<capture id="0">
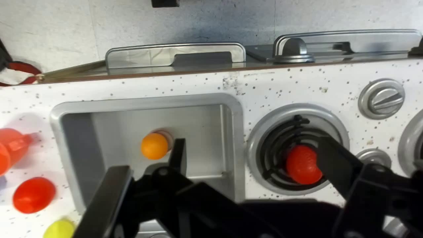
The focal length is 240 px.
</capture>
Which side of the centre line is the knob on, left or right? Right.
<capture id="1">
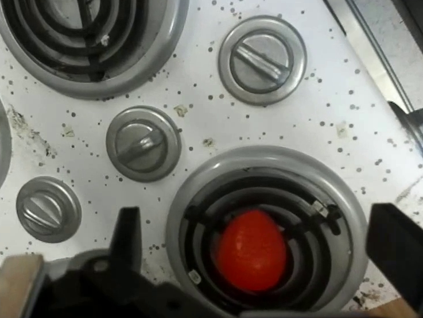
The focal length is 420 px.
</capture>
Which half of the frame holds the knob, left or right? Left.
